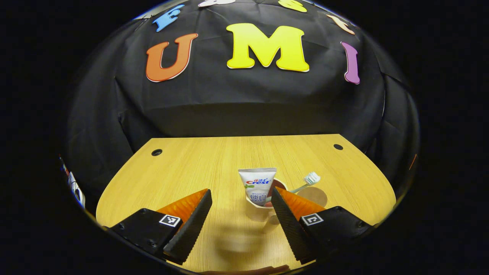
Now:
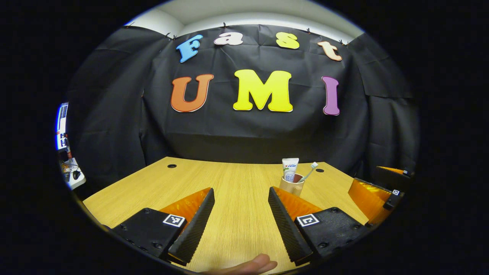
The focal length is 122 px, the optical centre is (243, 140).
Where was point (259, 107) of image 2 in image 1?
[265, 64]
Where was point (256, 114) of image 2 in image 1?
[260, 73]
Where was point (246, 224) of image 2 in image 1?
hidden
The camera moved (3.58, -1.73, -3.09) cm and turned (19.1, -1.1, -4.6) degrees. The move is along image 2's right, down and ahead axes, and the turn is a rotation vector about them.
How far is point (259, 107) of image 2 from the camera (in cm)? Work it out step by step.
In image 1: (265, 64)
Lens distortion: too large to triangulate
Depth by eye ≈ 51.3 cm
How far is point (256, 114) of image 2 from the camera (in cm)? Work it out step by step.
In image 1: (260, 73)
Lens distortion: too large to triangulate
Depth by eye ≈ 52.6 cm
